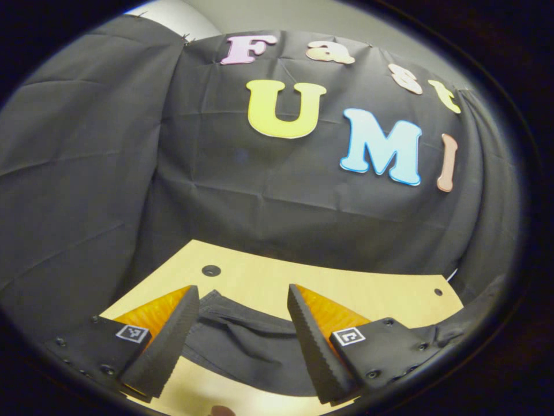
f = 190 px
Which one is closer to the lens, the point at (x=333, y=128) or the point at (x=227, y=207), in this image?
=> That's the point at (x=333, y=128).
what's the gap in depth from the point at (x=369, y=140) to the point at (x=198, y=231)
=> The point at (x=198, y=231) is 12 inches farther back.
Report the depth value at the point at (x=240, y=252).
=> I'd estimate 26 inches.
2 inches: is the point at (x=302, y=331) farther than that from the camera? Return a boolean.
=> True
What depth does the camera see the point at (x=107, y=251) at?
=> 26 inches or so.
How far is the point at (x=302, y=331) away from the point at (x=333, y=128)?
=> Best guess: 30 inches.
